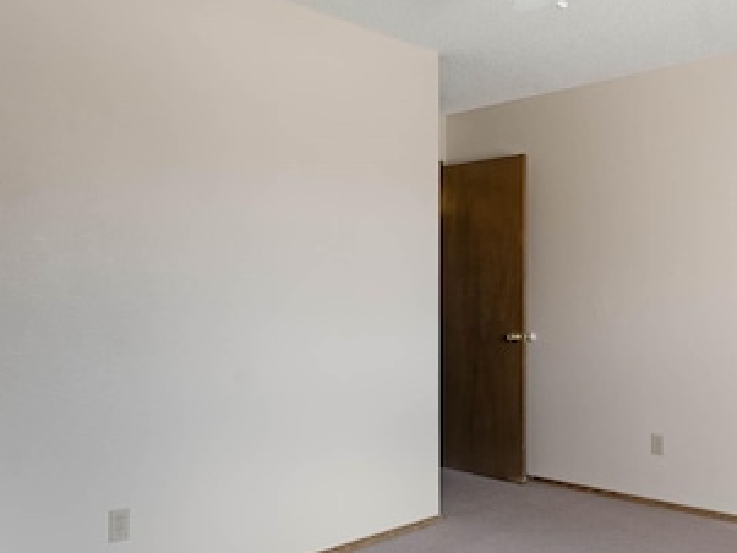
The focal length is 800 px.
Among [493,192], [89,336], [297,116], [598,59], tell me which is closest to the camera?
[89,336]

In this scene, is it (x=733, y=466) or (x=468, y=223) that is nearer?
(x=733, y=466)

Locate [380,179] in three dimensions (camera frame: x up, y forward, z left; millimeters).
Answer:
(452, 3772, -70)

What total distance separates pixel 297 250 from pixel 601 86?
216 centimetres

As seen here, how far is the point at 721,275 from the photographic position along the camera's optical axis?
3.90 meters

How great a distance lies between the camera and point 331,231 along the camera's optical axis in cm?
357

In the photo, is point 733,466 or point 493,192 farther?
point 493,192

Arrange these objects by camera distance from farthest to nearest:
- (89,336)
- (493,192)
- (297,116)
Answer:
(493,192) > (297,116) > (89,336)

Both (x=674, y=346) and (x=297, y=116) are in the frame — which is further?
(x=674, y=346)

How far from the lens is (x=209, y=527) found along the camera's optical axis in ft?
10.3

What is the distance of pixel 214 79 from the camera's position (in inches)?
125

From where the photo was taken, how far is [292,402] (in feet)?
11.2

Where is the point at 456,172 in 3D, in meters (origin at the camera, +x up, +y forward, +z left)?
(0.69, 5.27, -0.60)

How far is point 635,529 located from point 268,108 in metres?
2.60

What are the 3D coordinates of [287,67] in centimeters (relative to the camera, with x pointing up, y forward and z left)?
(87, 343, 32)

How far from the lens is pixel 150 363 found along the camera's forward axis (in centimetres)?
299

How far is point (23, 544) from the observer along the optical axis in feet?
8.82

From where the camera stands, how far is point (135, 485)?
2.95 m

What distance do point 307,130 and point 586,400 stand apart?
7.54 feet

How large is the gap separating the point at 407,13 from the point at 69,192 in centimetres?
158

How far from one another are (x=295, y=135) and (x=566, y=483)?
2646 mm

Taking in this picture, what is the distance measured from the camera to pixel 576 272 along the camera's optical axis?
15.1 ft

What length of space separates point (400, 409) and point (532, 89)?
83.9 inches
